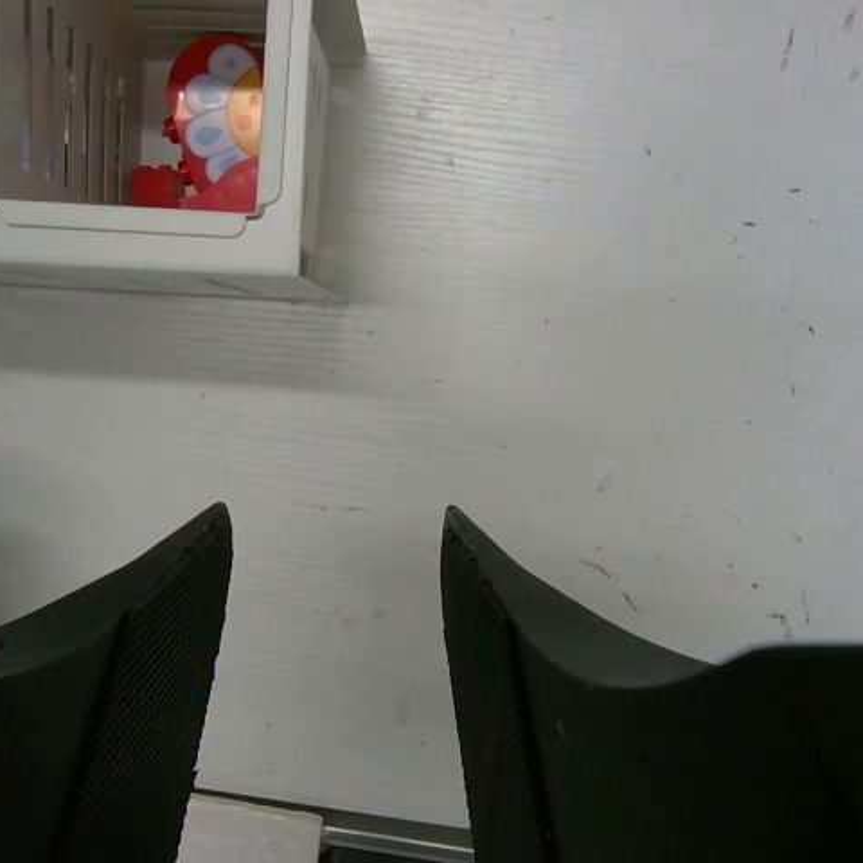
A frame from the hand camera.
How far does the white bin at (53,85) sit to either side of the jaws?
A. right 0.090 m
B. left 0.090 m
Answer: B. left 0.090 m
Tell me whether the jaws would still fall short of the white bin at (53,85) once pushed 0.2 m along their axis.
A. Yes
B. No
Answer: B. No
